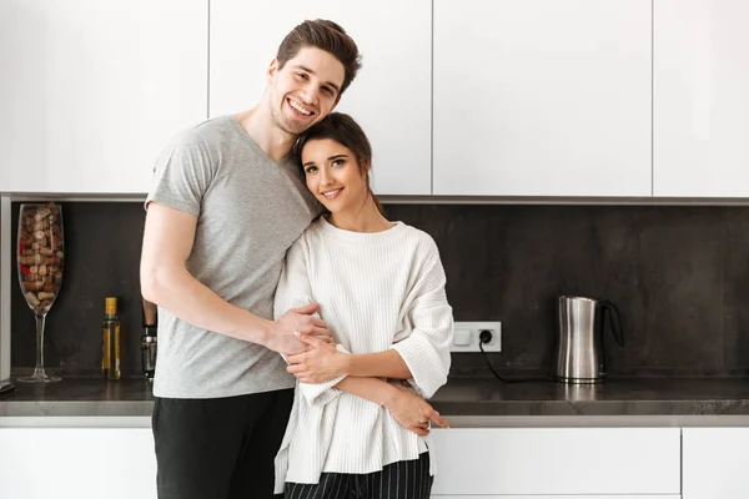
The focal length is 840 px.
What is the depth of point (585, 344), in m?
2.316
